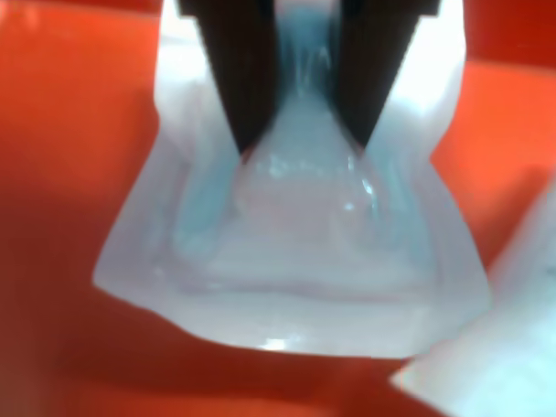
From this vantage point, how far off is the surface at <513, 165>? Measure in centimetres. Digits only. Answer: 15.2
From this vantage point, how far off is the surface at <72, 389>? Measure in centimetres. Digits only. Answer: 12.1
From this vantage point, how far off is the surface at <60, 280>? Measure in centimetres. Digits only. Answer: 13.4
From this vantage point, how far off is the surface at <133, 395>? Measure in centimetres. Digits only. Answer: 12.1
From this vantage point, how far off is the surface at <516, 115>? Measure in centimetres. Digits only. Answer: 16.2
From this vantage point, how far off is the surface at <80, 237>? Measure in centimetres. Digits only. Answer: 14.0
